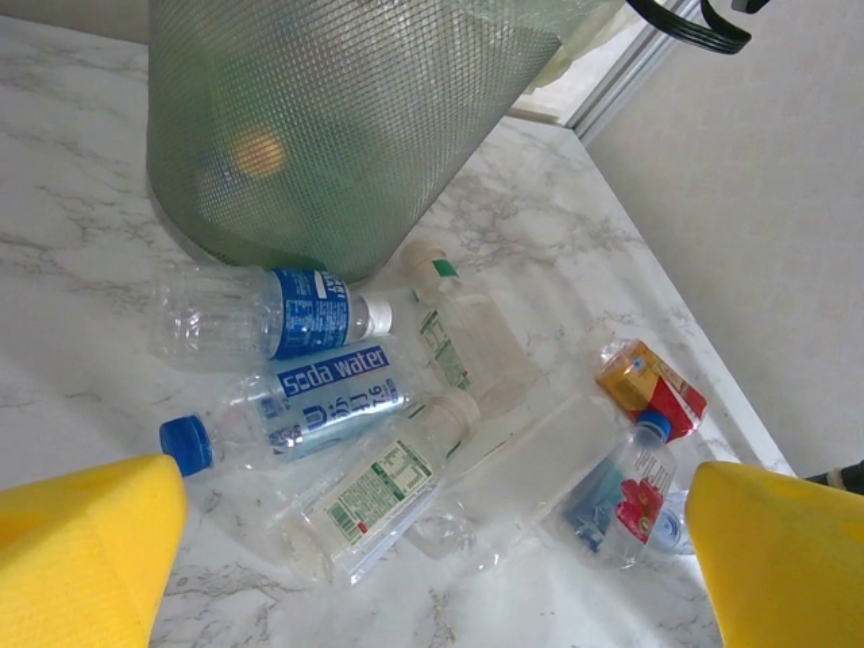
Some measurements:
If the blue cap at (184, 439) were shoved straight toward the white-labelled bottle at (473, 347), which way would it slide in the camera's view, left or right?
right
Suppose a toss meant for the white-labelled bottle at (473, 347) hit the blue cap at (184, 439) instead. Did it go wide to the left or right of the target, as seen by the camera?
left
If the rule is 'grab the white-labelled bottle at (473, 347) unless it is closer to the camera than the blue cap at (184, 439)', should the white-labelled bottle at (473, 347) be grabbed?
yes
